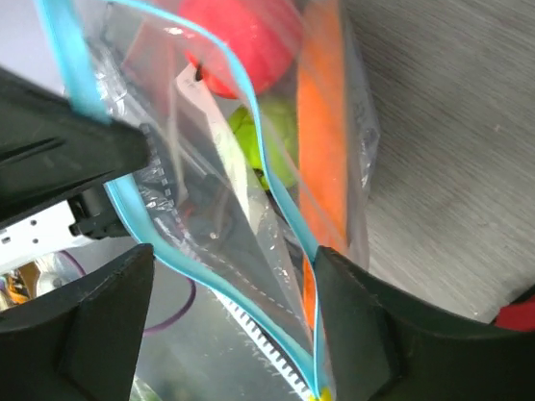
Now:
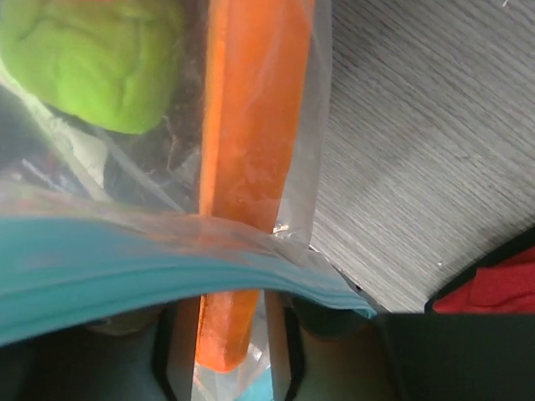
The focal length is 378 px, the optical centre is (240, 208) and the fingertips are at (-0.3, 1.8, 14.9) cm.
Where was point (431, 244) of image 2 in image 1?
[467, 296]
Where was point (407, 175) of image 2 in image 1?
[444, 237]
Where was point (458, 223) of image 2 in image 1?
[486, 277]
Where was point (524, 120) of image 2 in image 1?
[521, 199]
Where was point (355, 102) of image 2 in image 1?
[406, 184]
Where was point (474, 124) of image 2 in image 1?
[488, 201]
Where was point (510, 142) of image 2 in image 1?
[515, 214]
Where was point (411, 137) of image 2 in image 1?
[446, 210]
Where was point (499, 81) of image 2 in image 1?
[501, 173]
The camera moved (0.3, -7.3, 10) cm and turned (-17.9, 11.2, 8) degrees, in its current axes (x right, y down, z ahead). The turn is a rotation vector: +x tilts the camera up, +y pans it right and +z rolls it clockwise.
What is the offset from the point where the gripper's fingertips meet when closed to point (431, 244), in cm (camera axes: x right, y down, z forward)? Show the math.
Match in image 1: (467, 296)
Lens distortion: small
Corrected for the turn = (467, 296) rotated by (17.9, -11.2, -8) degrees = (375, 150)
Shift in y = 150 − 244 = -94 px
Pixels from centre = 150 − 208 = -58 px
Depth = (focal length × move down − pixels from centre × move ahead) / shift = (378 × (-7.3) − (-58) × 10) / (-94) = (-2759.4 − (-580)) / (-94) = -2179.4 / (-94) = 23.2 cm
Right of the camera ≈ 11.9 cm
Down from the camera ≈ 2.3 cm
Offset = (right, down, depth) − fingertips = (11.9, 2.3, 23.2) − (-0.3, 1.8, 14.9) = (12.2, 0.5, 8.3) cm
Would the fingertips close on that exact spot? no
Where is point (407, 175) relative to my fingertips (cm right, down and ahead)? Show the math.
Match in image 1: (444, 237)
Lens distortion: small
Corrected for the turn = (444, 237) rotated by (17.9, -11.2, -8) degrees = (356, 97)
Shift in y = 97 − 175 = -78 px
Pixels from centre = 97 − 208 = -111 px
Depth = (focal length × move down − pixels from centre × move ahead) / shift = (378 × (-7.3) − (-111) × 10) / (-78) = (-2759.4 − (-1110)) / (-78) = -1649.4 / (-78) = 21.1 cm
Right of the camera = (x − centre x) × depth / focal length = (407 − 240) × 21.1 / 378 = 9.3 cm
Down from the camera = (y − centre y) × depth / focal length = (175 − 208) × 21.1 / 378 = -1.8 cm
Offset = (right, down, depth) − fingertips = (9.3, -1.8, 21.1) − (-0.3, 1.8, 14.9) = (9.6, -3.6, 6.2) cm
Would the fingertips close on that exact spot? no
